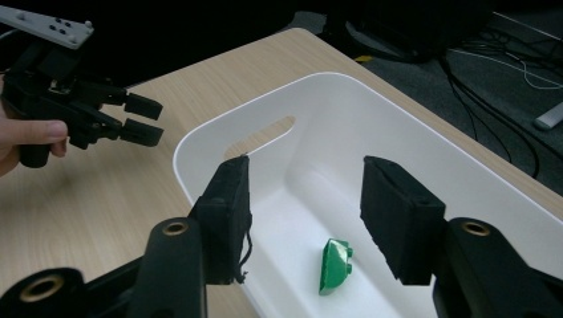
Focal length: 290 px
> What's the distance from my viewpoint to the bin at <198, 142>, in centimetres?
About 22.7 centimetres from the camera.
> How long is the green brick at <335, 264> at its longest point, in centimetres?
Estimated 4.5 centimetres.
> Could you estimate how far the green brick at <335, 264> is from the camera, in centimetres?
The depth is 27.6 centimetres.
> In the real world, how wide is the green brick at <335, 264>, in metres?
0.028 metres
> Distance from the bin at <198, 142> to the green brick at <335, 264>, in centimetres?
The distance is about 17.1 centimetres.
